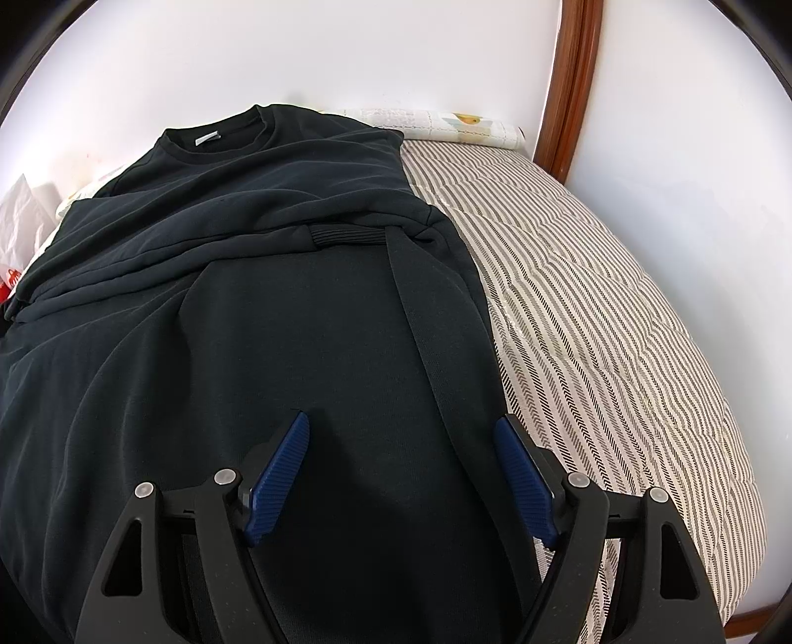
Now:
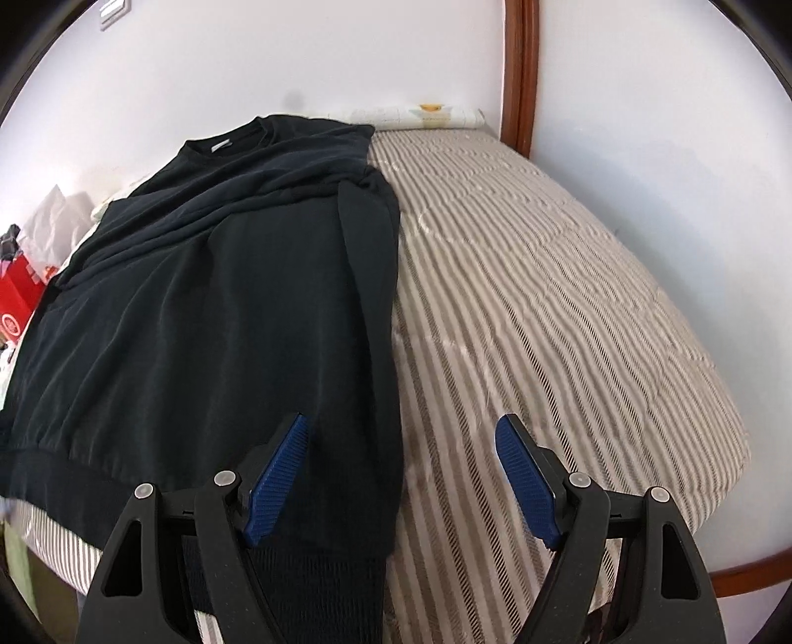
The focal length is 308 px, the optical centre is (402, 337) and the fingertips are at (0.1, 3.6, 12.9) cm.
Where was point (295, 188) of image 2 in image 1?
[315, 227]
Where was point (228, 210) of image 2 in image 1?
[211, 254]
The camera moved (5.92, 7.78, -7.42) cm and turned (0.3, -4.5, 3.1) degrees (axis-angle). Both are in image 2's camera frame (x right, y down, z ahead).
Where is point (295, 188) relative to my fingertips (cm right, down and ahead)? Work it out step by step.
Same point in image 1: (315, 227)
Lens distortion: too large to triangulate
Depth ~ 25.8 cm
Right of the camera ~ -10.3 cm
Down from the camera ~ -14.3 cm
From the fingertips = (right, down, depth) - fingertips = (-10.3, -14.3, 25.8) - (0.1, 3.6, 12.9) = (-10.4, -17.9, 12.9) cm
Is that point where the fingertips would close? no
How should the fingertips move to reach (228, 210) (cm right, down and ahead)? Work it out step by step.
Same point in image 1: (211, 254)
Lens distortion: too large to triangulate
Depth ~ 24.6 cm
Right of the camera ~ -16.9 cm
Down from the camera ~ -12.4 cm
From the fingertips = (right, down, depth) - fingertips = (-16.9, -12.4, 24.6) - (0.1, 3.6, 12.9) = (-17.0, -16.0, 11.7) cm
Is that point where the fingertips would close? no
